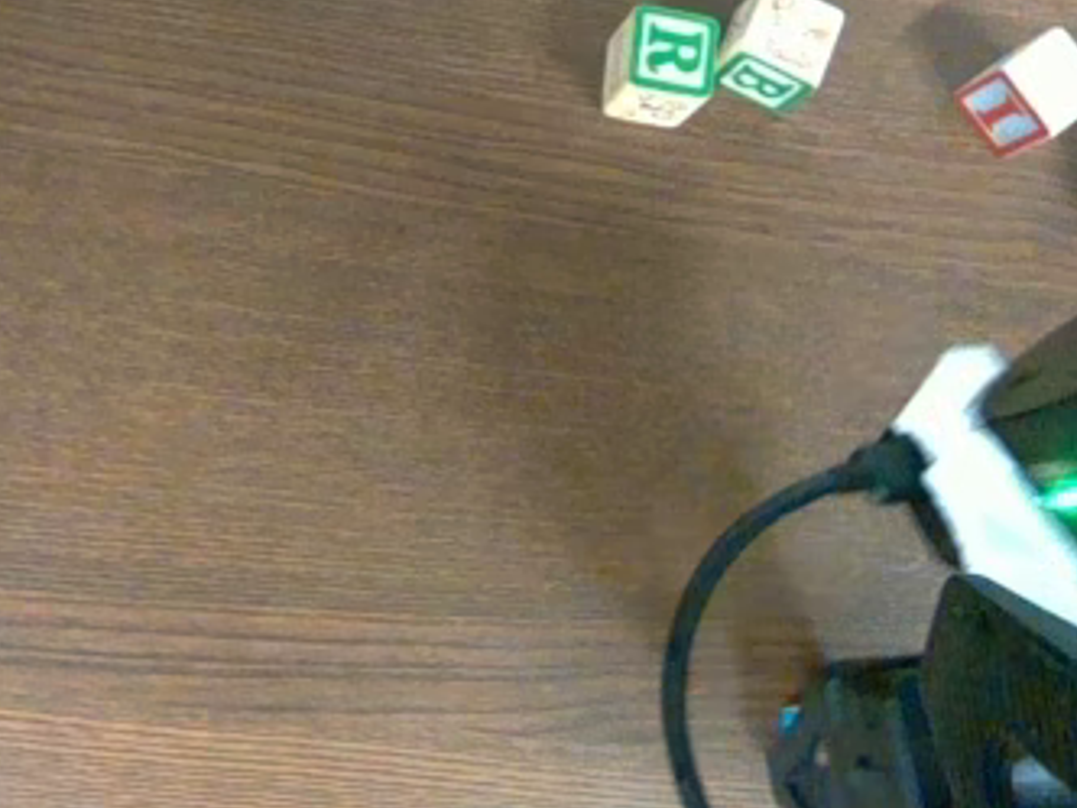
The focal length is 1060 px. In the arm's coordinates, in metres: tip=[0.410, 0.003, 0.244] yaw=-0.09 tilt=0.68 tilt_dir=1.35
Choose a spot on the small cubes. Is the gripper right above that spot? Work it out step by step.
Small cubes: pixel (1033, 92)
Where the gripper would land: (329, 543)
Error right in the image ≈ 0.242 m
Error up in the image ≈ 0.156 m
Image right, in the arm's axes = (cos(yaw), sin(yaw)) = (cos(-0.09), sin(-0.09)) = (0.996, -0.090)
Image up, in the arm's axes = (-sin(yaw), cos(yaw)) = (0.090, 0.996)
Move = error right × image right + error up × image up = 0.242 × (0.996, -0.090) + 0.156 × (0.090, 0.996) = (0.255, 0.134) m
Target = tip + move = (0.410, 0.003) + (0.255, 0.134) = (0.665, 0.137) m
Distance to move = √(0.255² + 0.134²) = 0.288 m
Lined up (within 0.02 m)? 0.288 ≥ 0.02, so no
